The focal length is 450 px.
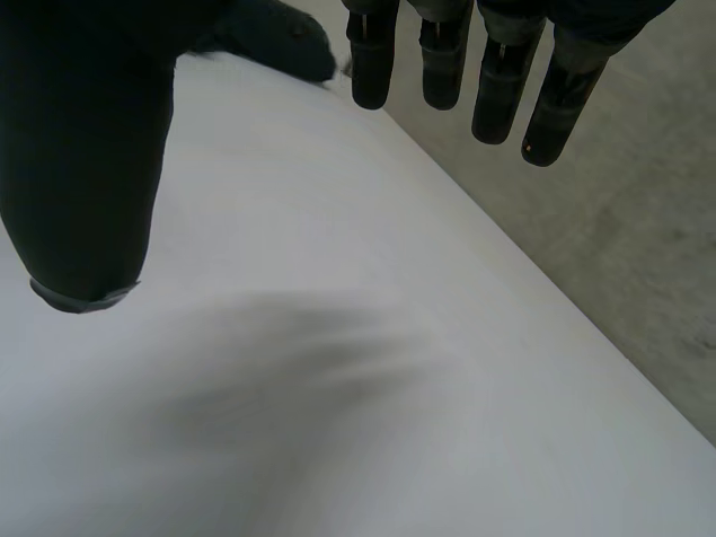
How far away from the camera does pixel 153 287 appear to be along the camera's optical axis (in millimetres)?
213

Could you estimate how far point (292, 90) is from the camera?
0.599m

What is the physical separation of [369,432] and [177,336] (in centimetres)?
10.5

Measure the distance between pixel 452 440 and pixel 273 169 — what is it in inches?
10.18

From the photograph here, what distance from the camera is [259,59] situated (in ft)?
1.970

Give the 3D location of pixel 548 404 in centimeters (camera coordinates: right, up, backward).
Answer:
(15.2, -10.9, -35.6)

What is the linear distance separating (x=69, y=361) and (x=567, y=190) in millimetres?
644

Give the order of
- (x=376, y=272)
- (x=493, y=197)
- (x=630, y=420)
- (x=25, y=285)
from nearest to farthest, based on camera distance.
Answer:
(x=25, y=285) < (x=376, y=272) < (x=630, y=420) < (x=493, y=197)

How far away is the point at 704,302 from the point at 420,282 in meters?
0.391

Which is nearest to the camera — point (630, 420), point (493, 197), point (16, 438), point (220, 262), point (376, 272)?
point (16, 438)

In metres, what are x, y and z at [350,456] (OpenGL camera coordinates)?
(-0.004, -0.088, -0.208)

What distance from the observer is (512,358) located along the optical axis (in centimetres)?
37.8

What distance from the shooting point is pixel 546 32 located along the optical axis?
2.153ft

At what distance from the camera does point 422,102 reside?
81.0 centimetres

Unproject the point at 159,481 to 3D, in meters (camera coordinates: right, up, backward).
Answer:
(-0.069, -0.074, -0.154)

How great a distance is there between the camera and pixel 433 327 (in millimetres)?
340

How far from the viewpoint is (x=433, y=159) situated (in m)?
0.792

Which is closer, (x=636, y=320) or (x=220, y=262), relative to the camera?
(x=220, y=262)

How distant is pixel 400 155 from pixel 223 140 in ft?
1.187

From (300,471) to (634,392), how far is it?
0.459 meters

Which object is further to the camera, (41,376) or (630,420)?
(630,420)

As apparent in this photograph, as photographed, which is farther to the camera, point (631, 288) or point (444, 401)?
point (631, 288)

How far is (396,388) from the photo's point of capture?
10.33 inches
